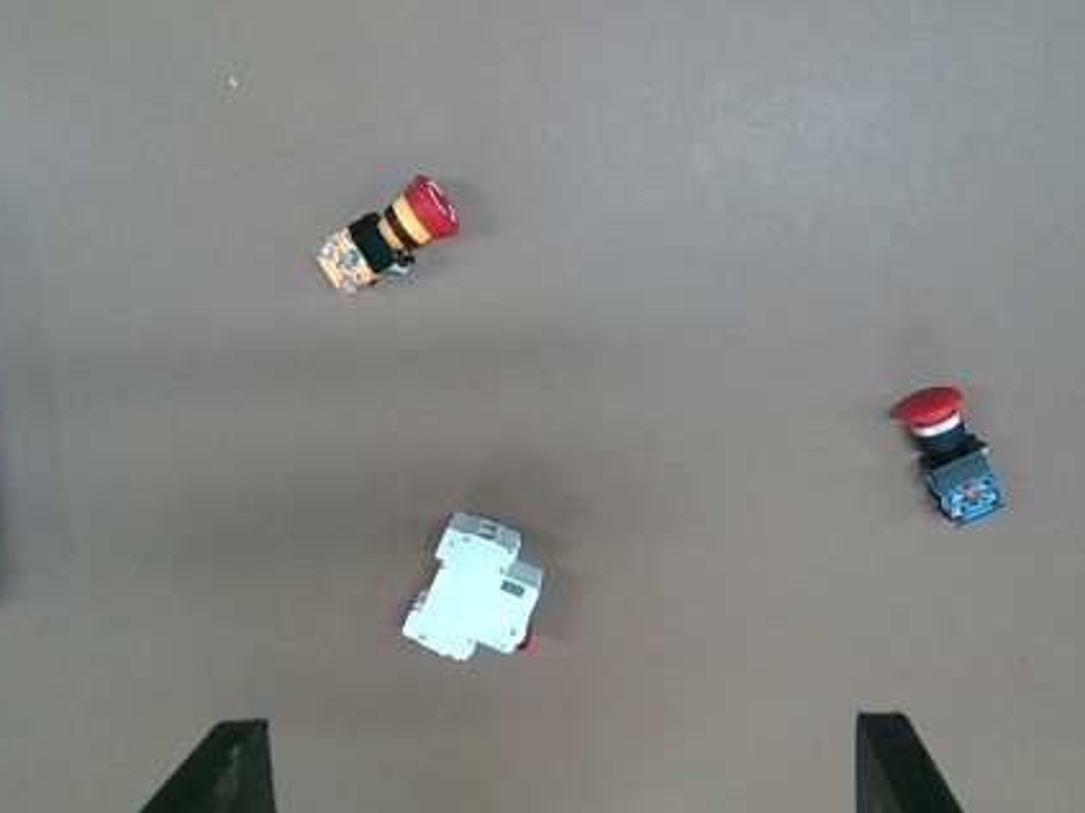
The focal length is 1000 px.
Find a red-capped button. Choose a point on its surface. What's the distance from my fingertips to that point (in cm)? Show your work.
Where the fingertips would meet: pixel (563, 734), depth ≈ 16.4 cm
Red-capped button: pixel (927, 406), depth ≈ 58.3 cm
Forward = object depth − fingertip depth = 58.3 − 16.4 = 41.9 cm
Right of the fingertips ≈ 18.6 cm
Down from the fingertips ≈ -4.0 cm
Total distance = √(forward² + right² + down²) = √(41.9² + 18.6² + (-4.0)²) = 46.0 cm
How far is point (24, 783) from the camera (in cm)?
64.2
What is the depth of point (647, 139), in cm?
58.1
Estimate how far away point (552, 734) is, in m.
0.640
